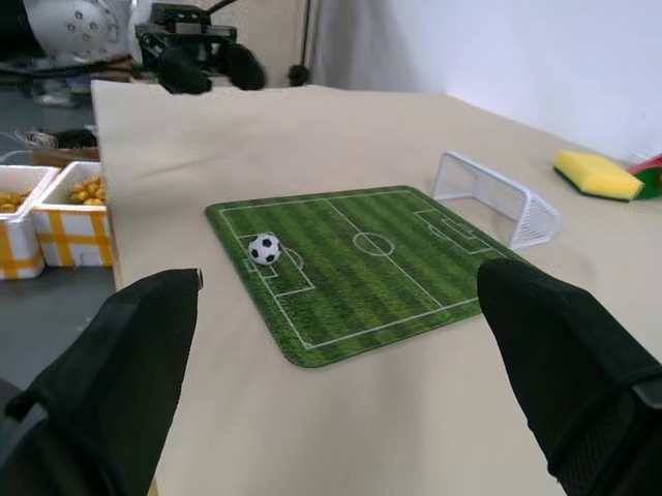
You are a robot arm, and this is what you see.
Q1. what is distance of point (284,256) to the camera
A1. 311 millimeters

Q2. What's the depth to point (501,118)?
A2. 899 millimeters

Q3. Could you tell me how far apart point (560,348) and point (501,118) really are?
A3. 950 millimeters

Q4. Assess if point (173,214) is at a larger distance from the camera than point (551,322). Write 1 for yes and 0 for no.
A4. 1

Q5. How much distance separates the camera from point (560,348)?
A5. 69 millimeters

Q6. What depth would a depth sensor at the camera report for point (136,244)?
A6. 303 millimeters

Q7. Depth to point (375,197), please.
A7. 429 millimeters

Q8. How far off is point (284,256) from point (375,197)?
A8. 156 millimeters

